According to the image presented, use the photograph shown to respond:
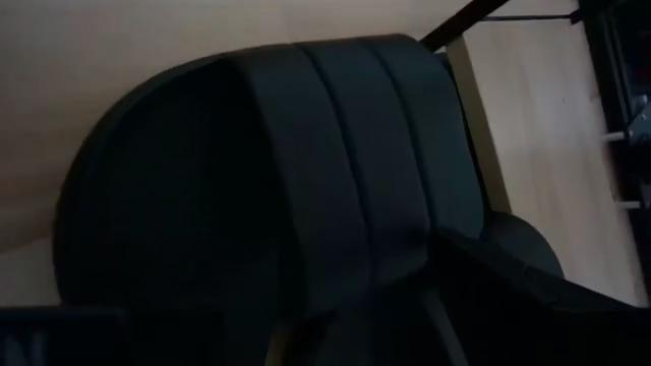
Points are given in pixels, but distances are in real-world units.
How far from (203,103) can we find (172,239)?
0.045m

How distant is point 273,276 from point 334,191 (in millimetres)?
32

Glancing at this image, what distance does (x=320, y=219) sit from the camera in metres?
0.101

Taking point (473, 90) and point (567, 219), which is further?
point (567, 219)

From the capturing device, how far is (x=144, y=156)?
105 millimetres

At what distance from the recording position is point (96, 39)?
0.406ft

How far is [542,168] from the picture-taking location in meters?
0.220

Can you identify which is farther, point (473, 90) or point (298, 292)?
point (473, 90)

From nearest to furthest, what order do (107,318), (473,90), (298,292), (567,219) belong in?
(107,318), (298,292), (473,90), (567,219)

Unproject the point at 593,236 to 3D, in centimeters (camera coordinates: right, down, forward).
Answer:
(22.1, 4.2, 27.0)

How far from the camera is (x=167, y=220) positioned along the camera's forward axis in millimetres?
105

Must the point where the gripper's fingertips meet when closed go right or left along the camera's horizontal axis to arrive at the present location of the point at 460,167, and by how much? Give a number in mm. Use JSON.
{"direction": "right", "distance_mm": 40}

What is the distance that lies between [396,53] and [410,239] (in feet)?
0.226

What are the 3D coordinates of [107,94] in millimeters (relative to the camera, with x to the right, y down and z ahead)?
(-84, -35, 124)

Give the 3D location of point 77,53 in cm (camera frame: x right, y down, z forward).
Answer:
(-9.3, -4.9, 12.0)

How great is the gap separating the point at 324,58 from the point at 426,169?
0.052 metres

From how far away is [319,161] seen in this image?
0.103 metres

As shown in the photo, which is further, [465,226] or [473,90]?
[473,90]

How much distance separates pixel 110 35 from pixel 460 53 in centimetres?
16.9

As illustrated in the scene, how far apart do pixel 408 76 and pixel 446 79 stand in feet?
0.055

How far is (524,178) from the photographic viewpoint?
7.95 inches

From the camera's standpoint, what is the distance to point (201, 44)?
0.477 ft

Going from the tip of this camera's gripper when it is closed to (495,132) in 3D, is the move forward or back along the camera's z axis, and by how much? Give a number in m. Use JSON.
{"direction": "forward", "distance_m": 0.077}

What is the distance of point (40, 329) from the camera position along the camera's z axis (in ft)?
0.115

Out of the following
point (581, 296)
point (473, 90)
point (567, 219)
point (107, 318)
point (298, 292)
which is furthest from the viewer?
point (567, 219)

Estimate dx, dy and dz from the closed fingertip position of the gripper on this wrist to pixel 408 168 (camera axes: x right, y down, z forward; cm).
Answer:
(1.8, -2.5, 0.5)

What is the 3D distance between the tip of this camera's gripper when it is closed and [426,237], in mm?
26
